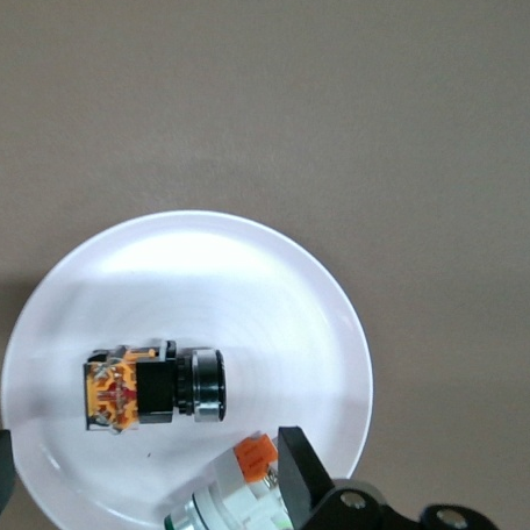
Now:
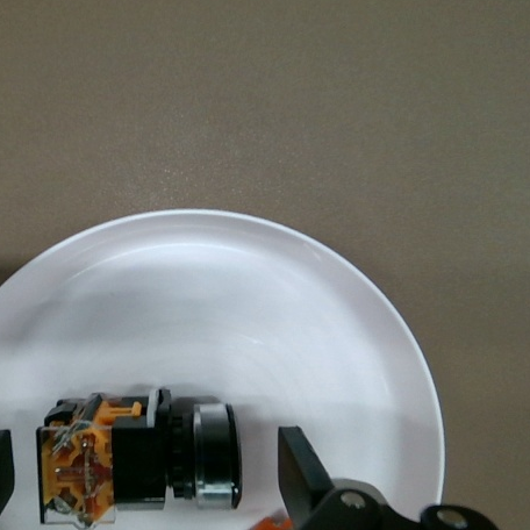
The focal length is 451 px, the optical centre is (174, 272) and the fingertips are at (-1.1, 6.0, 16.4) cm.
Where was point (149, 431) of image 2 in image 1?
[162, 364]
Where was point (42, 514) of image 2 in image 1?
[87, 423]
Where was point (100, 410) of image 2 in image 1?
[125, 355]
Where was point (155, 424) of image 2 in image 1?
[165, 360]
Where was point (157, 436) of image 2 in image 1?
[167, 369]
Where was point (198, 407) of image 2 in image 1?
[195, 351]
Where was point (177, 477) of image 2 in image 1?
[181, 397]
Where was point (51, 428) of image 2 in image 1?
[93, 363]
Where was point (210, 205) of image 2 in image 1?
[203, 207]
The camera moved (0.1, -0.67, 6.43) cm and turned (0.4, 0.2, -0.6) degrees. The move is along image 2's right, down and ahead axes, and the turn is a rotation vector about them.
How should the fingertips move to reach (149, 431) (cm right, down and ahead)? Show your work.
Same point in image 1: (162, 364)
Lens distortion: small
With the camera's turn undone = (162, 364) rotated by (-0.4, -0.2, 0.6) degrees = (159, 367)
Disparity in y = 367 - 431 = -64 px
Pixels from centre = 367 - 272 = 95 px
Depth = (focal length * move down - pixels from centre * move ahead) / disparity = (451 * (-0.67) - 95 * 6.43) / (-64) = (-302.17 - 610.85) / (-64) = -913.02 / (-64) = 14.3 cm
Right of the camera = (x - centre x) * depth / focal length = (149 - 174) * 14.3 / 451 = -0.8 cm
Down from the camera = (y - centre y) * depth / focal length = (431 - 272) * 14.3 / 451 = 5.0 cm
From the fingertips = (right, down, depth) - fingertips = (-0.8, 5.0, 14.3) - (-1.1, 6.0, 16.4) = (0.3, -1.0, -2.1) cm
Between the fingers? maybe
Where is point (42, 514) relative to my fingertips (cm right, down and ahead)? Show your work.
Same point in image 1: (87, 423)
Lens distortion: small
With the camera's turn undone = (87, 423) rotated by (-0.4, -0.2, 0.6) degrees = (84, 426)
Disparity in y = 426 - 514 = -88 px
Pixels from centre = 426 - 272 = 154 px
Depth = (focal length * move down - pixels from centre * move ahead) / disparity = (451 * (-0.67) - 154 * 6.43) / (-88) = (-302.17 - 990.22) / (-88) = -1292.39 / (-88) = 14.7 cm
Right of the camera = (x - centre x) * depth / focal length = (42 - 174) * 14.7 / 451 = -4.3 cm
Down from the camera = (y - centre y) * depth / focal length = (514 - 272) * 14.7 / 451 = 7.9 cm
From the fingertips = (right, down, depth) - fingertips = (-4.3, 7.9, 14.7) - (-1.1, 6.0, 16.4) = (-3.2, 1.9, -1.7) cm
Between the fingers? maybe
